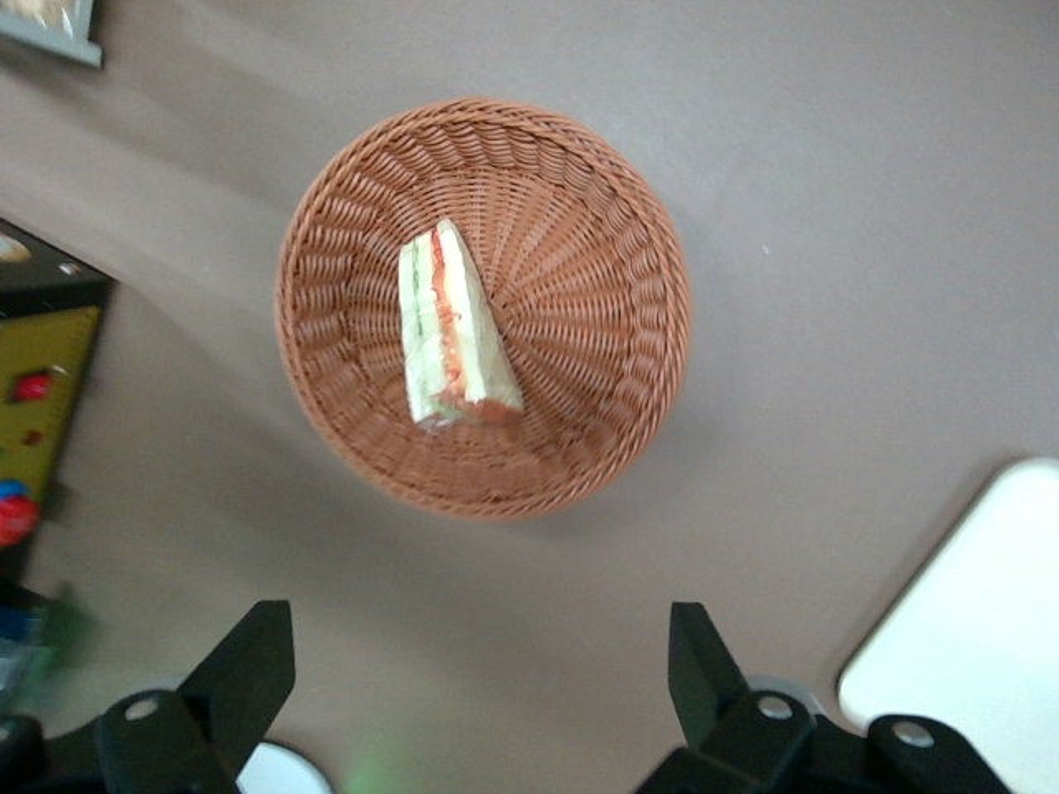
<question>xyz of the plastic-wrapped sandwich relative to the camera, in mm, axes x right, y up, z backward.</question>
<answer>[-47, 23, -392]</answer>
